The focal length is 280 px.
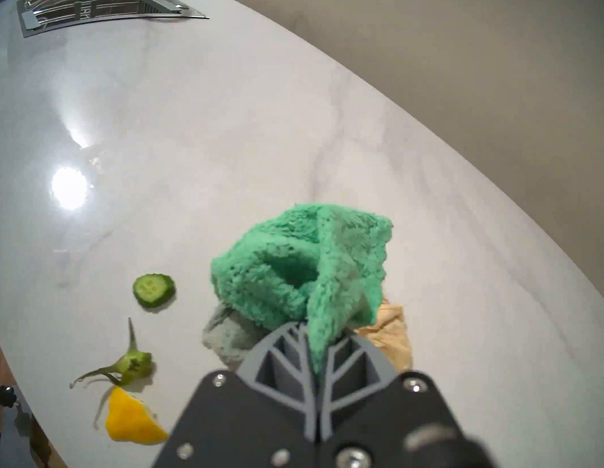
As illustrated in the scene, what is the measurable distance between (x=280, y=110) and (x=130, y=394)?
1.389ft

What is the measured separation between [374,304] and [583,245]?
3.297 ft

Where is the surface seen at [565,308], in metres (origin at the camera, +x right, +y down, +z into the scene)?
(0.480, 0.133, 0.406)

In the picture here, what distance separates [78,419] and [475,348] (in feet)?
1.167

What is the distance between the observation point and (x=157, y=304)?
0.194 m

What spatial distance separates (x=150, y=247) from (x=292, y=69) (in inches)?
20.75

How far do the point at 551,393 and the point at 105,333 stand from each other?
1.567 ft

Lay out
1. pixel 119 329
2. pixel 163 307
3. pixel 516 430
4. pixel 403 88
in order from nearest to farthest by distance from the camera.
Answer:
pixel 119 329, pixel 163 307, pixel 516 430, pixel 403 88

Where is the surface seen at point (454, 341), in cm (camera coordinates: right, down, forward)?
(16.2, 11.4, 27.0)

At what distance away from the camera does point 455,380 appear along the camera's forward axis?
239mm

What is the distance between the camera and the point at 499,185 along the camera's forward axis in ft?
2.530

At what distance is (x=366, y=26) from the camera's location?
0.789m

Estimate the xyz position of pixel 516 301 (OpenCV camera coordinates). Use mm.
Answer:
(316, 99, 358)

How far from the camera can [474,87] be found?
699 mm

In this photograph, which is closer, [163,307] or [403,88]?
[163,307]

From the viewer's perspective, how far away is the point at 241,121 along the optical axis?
38.5cm

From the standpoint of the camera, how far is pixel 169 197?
0.852 feet

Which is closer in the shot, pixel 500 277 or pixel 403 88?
pixel 500 277

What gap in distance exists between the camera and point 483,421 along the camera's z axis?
21.8 centimetres

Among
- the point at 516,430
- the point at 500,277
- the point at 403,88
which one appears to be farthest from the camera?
the point at 403,88

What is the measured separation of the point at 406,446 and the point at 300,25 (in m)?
1.155

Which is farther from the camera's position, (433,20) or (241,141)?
(433,20)

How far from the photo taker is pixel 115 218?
226 mm
